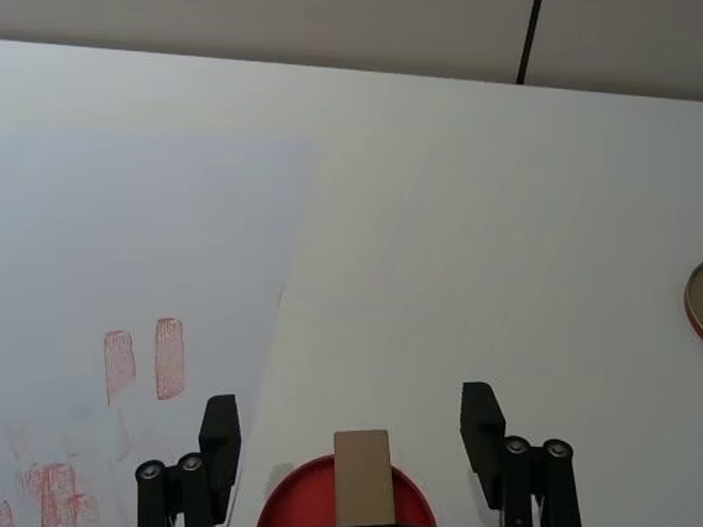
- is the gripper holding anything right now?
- no, nothing between the fingertips
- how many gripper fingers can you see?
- there are two gripper fingers in view.
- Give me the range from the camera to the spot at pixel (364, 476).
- around 8.2 inches
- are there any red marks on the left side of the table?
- yes, there are some
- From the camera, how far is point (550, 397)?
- around 11.0 inches
